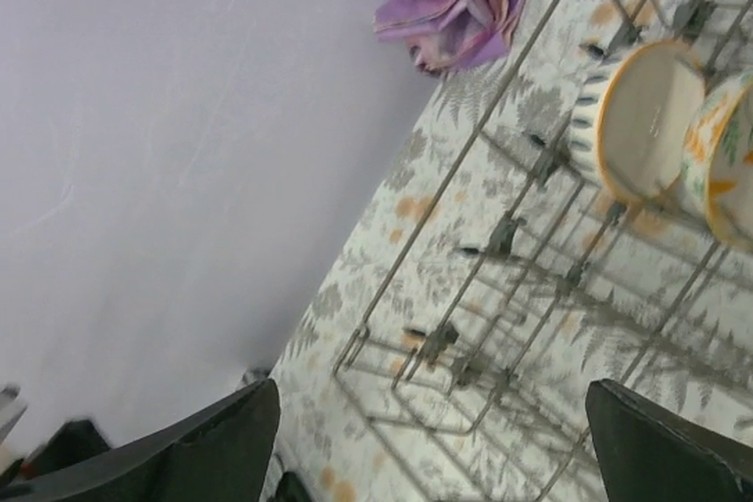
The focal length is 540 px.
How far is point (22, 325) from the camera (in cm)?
64.4
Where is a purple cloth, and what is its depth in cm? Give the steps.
Pixel: (454, 18)
Endpoints: (376, 22), (516, 22)
Apparent size = 516 − 376 = 140 px
Actual size ≈ 16.7 cm
Distance = focal length × actual size / apparent size = 540 × 16.7 / 140 = 64.4 cm
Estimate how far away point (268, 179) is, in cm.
71.5
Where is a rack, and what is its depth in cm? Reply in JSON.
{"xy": [587, 276], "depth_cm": 49.7}
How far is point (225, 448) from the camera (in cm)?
10.4
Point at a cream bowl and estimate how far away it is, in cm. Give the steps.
Pixel: (639, 99)
Endpoints: (610, 189), (659, 41)
Apparent size = √((659 − 610)² + (189 − 41)²) = 156 px
Actual size ≈ 10.0 cm
Distance = focal length × actual size / apparent size = 540 × 10.0 / 156 = 34.6 cm
